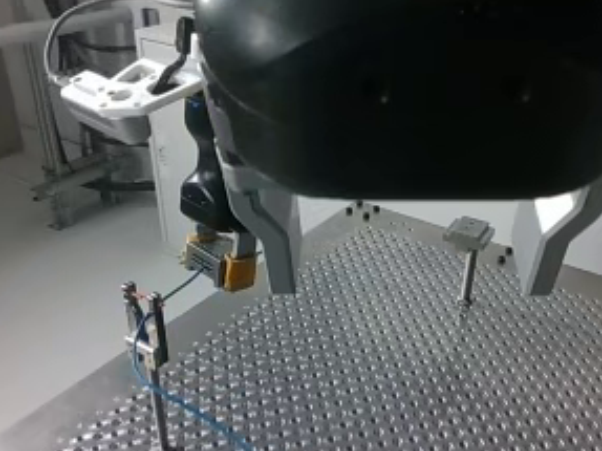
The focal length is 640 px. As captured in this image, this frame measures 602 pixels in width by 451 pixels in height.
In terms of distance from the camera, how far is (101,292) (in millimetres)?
2032

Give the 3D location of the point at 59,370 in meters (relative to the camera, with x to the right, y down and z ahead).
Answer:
(-0.629, 0.381, 1.736)

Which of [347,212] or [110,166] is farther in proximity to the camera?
[110,166]

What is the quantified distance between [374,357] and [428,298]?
0.128 meters

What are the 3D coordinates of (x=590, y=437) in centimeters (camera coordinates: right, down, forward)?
(26.2, 19.2, 55.3)

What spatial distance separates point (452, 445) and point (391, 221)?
421 millimetres

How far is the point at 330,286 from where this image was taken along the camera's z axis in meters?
0.773

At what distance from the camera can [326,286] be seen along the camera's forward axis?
77.3cm

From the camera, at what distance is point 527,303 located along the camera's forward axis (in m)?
0.737

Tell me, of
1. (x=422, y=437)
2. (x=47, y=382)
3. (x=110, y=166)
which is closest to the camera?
(x=422, y=437)

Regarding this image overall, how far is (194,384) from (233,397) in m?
0.044

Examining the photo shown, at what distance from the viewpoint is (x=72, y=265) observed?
7.105 ft

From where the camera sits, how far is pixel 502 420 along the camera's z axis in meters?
0.574

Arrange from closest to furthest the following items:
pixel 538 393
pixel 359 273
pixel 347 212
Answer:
pixel 538 393
pixel 359 273
pixel 347 212

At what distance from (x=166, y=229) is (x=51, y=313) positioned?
430 millimetres

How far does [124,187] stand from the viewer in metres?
2.423

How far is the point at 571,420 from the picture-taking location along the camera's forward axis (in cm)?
57.1

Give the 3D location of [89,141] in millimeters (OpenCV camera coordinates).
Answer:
(-771, -306, 2441)

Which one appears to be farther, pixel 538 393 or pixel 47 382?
pixel 47 382

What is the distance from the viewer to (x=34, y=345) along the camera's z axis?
71.85 inches

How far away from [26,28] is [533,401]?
1.813m

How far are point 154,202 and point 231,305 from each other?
6.150ft

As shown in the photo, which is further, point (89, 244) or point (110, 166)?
point (110, 166)
